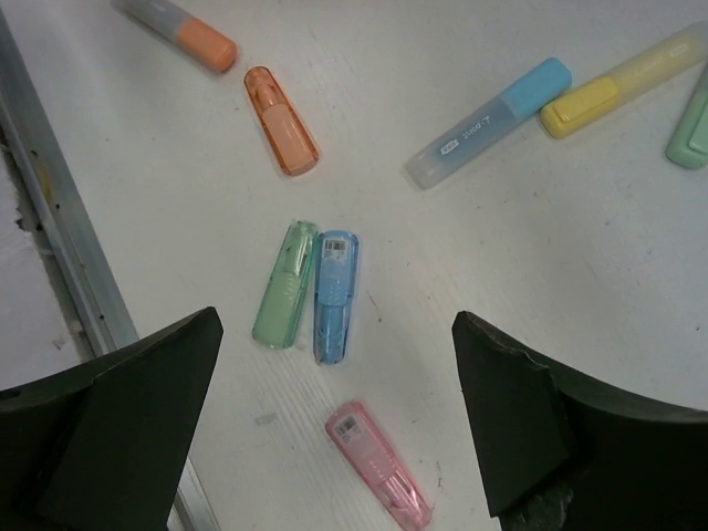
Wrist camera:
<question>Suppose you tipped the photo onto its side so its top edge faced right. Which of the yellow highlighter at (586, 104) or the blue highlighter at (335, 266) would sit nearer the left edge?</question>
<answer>the blue highlighter</answer>
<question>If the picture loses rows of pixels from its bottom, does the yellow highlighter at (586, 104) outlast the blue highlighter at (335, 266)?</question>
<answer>yes</answer>
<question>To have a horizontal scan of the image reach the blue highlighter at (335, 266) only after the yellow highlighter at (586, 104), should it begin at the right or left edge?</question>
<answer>right</answer>
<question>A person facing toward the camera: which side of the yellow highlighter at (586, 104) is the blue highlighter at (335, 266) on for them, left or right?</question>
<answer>right</answer>
